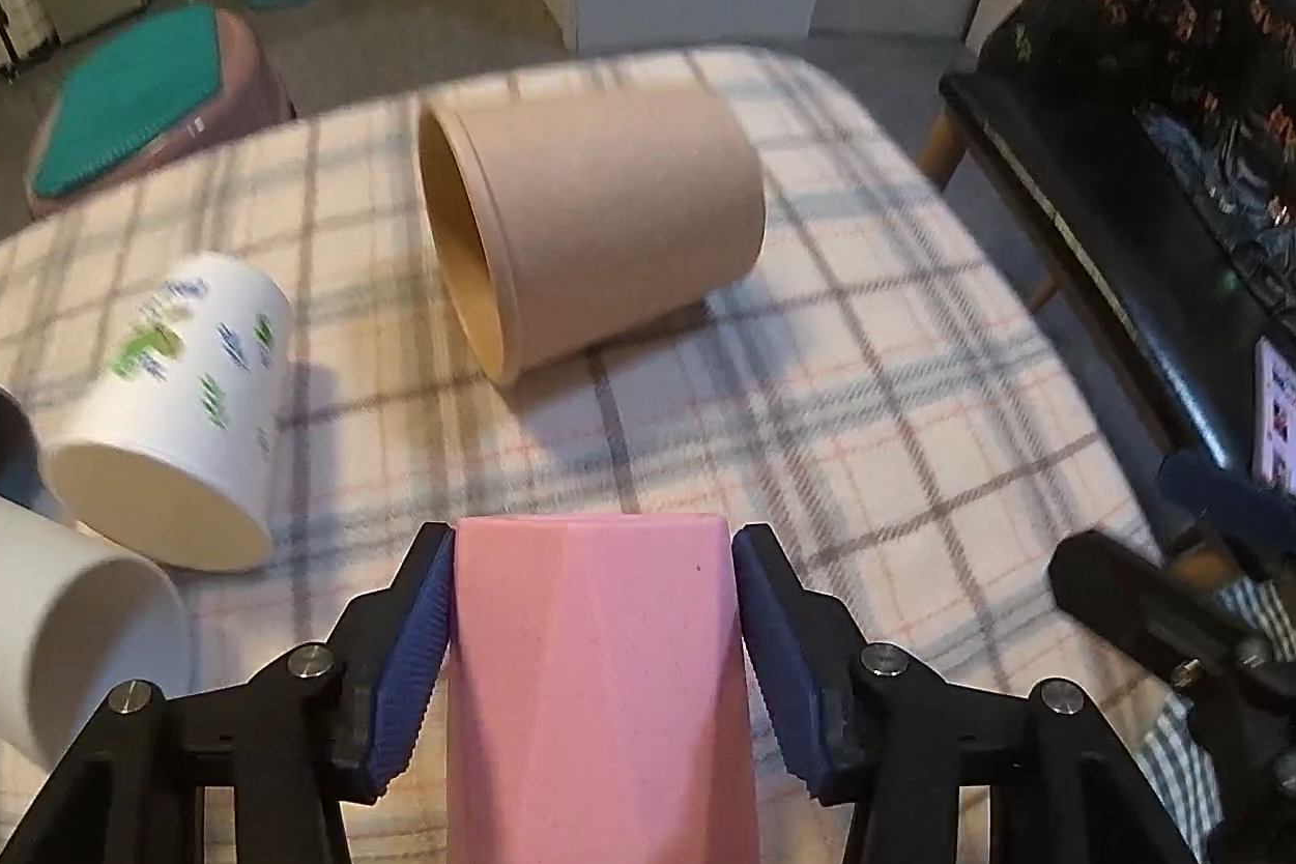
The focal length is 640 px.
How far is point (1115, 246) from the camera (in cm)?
36.4
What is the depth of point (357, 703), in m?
0.068
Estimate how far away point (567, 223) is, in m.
0.156
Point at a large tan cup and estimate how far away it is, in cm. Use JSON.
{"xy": [579, 217], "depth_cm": 15.7}
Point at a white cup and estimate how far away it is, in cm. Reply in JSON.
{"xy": [165, 455], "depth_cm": 12.3}
